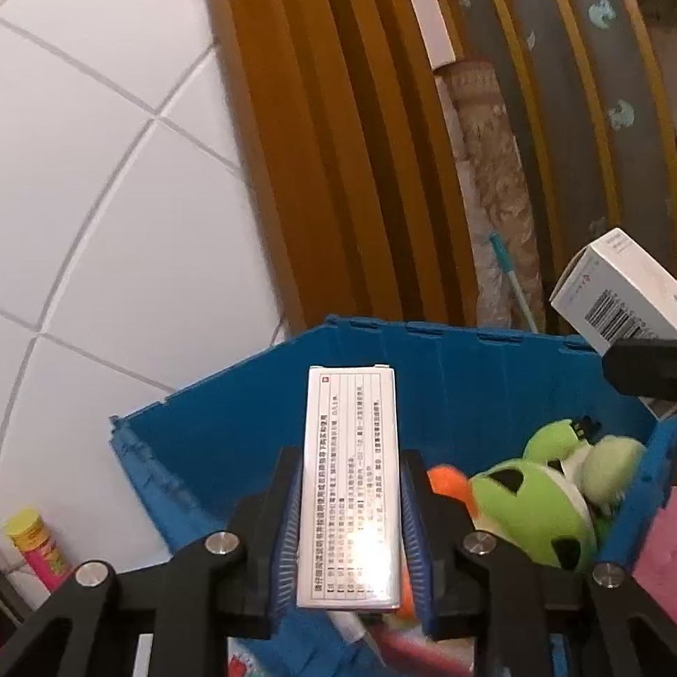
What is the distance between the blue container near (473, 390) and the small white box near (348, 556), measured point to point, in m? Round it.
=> The segment joining the blue container near (473, 390) and the small white box near (348, 556) has a length of 0.47 m.
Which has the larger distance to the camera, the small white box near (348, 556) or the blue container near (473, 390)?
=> For the small white box near (348, 556) versus the blue container near (473, 390), the deeper object is the blue container.
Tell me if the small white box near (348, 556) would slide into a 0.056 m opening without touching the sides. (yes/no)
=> yes
